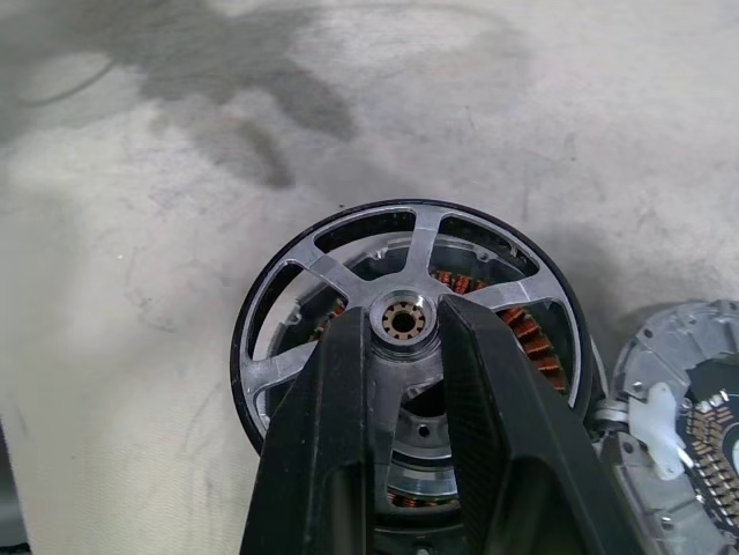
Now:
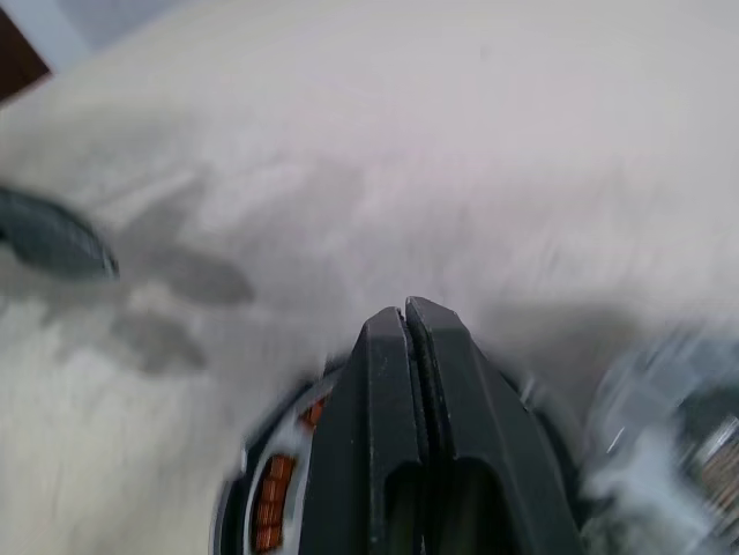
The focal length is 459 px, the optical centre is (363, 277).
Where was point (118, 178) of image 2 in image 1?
out of view
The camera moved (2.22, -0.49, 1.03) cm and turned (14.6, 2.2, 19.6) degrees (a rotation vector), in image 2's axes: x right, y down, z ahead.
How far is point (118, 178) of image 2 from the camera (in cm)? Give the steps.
Match in image 1: out of view, so can't triangulate
Estimated depth ≈ 35.2 cm
